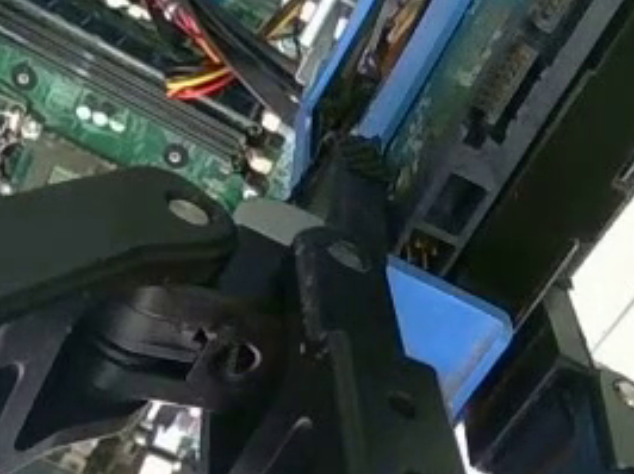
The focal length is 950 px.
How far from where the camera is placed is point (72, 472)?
0.481 m

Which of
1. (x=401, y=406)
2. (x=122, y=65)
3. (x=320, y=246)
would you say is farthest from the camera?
(x=122, y=65)

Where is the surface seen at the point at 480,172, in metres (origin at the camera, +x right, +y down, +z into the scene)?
(0.022, -0.008, 0.124)

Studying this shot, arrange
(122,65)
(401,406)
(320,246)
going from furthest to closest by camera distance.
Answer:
(122,65), (320,246), (401,406)

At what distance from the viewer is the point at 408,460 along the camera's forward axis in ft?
0.264

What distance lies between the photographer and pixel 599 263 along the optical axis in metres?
0.470

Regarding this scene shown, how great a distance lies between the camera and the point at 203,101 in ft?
1.381

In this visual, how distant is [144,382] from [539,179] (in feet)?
0.185

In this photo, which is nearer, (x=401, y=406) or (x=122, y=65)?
(x=401, y=406)

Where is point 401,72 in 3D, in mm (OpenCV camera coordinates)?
(13, -26, 150)

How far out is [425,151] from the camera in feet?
0.435

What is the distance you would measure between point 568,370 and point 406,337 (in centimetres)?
2.3

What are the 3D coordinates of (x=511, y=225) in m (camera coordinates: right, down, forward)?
(0.026, -0.002, 0.126)

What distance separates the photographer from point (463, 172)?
0.125m

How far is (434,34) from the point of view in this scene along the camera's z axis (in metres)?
0.141

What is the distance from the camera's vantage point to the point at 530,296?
0.129 metres

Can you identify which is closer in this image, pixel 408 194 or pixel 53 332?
pixel 53 332

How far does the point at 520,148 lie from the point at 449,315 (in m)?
0.023

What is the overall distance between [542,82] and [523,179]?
0.042ft

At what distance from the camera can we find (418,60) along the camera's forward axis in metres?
0.145

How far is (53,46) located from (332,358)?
1.186 feet

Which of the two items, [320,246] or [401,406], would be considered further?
[320,246]
